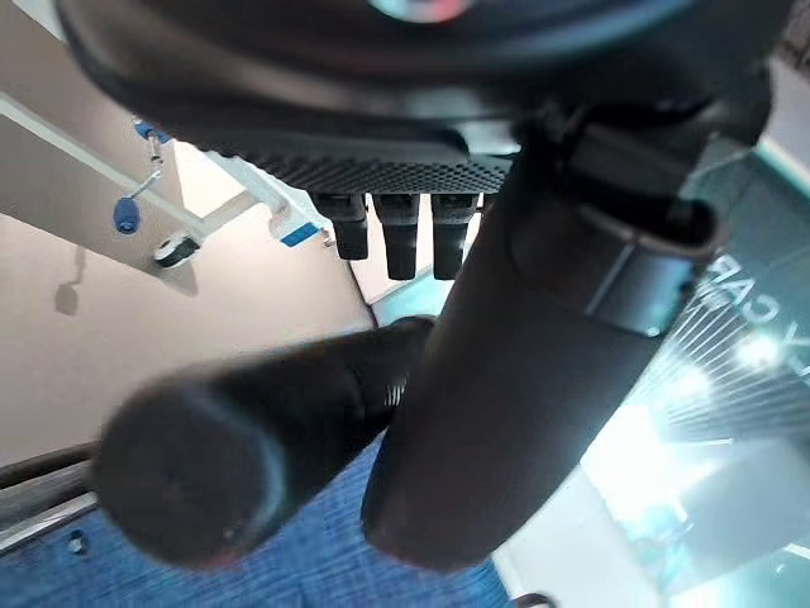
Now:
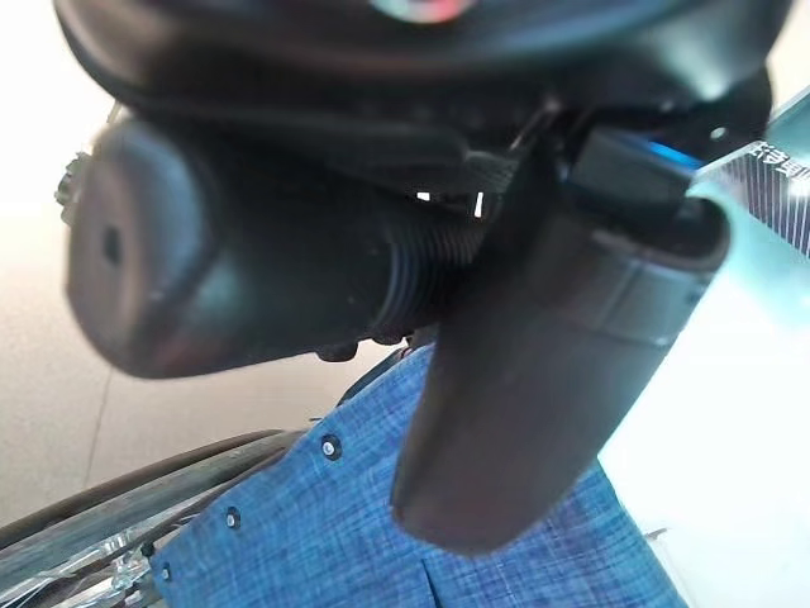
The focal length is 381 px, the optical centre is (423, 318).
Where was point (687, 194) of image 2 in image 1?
on the gripper
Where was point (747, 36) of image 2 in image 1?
on the gripper
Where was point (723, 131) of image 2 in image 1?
on the gripper
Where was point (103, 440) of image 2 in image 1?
out of view
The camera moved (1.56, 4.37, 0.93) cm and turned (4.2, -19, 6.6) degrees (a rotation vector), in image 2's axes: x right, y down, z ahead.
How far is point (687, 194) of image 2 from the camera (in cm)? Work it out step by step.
In image 1: it moves with the camera, so can't triangulate
Estimated depth ~ 5.8 cm
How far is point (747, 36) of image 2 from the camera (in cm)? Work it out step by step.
In image 1: it moves with the camera, so can't triangulate
Estimated depth ~ 5.0 cm
